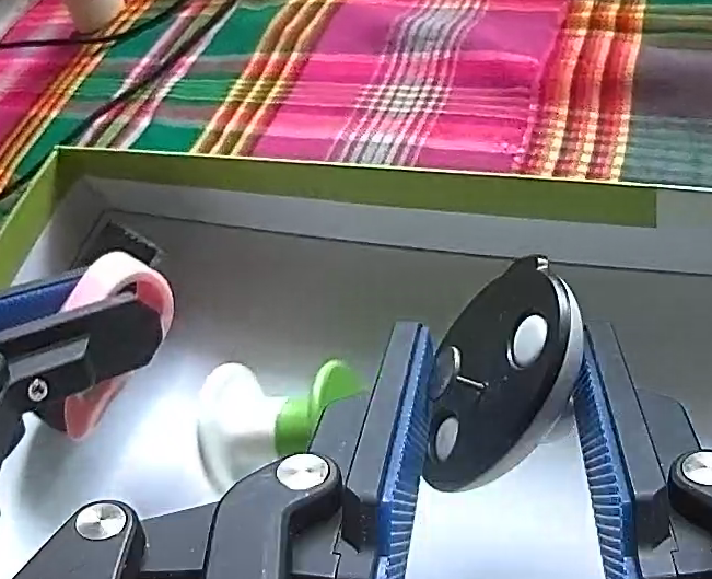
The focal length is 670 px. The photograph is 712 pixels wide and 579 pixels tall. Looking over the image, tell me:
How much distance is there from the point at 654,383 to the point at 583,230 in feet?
0.14

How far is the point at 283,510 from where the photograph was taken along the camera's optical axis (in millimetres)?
78

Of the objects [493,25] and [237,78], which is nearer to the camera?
[493,25]

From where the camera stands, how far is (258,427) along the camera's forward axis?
0.15 metres

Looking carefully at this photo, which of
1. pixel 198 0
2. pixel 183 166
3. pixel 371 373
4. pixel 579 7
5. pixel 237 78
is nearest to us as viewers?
pixel 371 373

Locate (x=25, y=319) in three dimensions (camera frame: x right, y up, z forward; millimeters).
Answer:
(-85, -11, 159)

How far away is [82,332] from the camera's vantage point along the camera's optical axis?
0.483 ft

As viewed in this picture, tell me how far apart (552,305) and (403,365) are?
2.7cm

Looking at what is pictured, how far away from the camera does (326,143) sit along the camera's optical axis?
0.23 metres

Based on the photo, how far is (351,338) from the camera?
0.18 m

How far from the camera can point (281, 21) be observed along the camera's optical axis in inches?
11.01

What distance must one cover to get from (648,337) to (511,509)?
0.175 feet

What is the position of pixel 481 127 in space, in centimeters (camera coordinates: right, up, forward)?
(4.0, 5.2, 21.1)

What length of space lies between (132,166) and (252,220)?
1.79 inches

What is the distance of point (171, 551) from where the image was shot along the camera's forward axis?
7.6cm

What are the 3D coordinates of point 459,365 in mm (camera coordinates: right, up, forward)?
(18, -14, 119)

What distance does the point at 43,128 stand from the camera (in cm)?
30.9

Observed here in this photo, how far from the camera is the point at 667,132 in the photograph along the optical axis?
185mm

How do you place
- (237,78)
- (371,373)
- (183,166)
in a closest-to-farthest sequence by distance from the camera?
(371,373)
(183,166)
(237,78)

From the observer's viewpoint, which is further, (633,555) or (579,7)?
(579,7)

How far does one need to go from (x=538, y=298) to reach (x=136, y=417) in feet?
0.44

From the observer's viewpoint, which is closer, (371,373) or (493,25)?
(371,373)

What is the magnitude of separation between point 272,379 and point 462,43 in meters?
0.14
